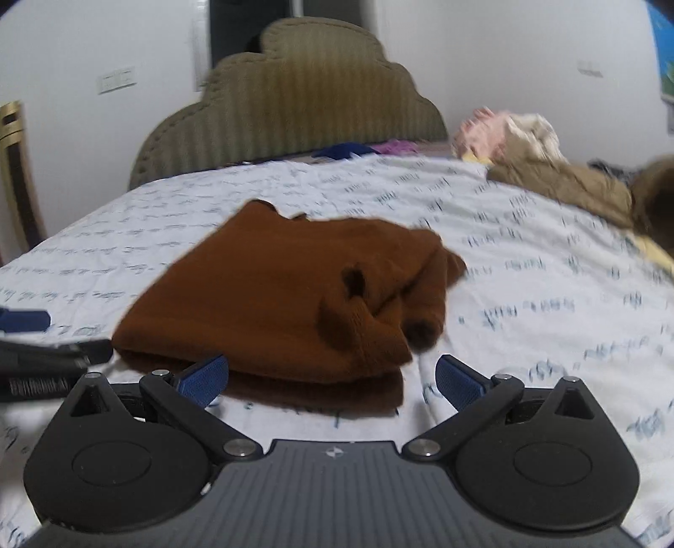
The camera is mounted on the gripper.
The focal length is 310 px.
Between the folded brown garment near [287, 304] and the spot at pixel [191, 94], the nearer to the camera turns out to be the folded brown garment near [287, 304].
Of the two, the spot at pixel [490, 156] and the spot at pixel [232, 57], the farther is the spot at pixel [232, 57].
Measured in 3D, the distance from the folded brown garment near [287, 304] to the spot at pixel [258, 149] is 1384 mm.
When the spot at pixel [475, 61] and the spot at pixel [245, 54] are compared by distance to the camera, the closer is the spot at pixel [245, 54].
